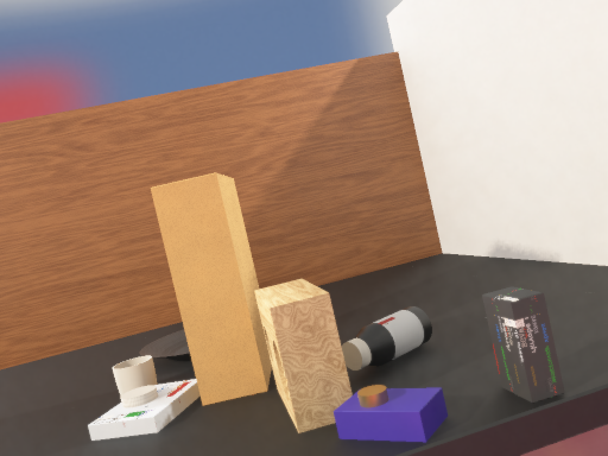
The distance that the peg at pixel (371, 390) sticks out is 0.9 cm.
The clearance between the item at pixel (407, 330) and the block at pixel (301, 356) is 1.9 cm.
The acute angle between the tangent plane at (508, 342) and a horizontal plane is 90 degrees.
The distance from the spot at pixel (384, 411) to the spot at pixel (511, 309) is 12.1 cm.
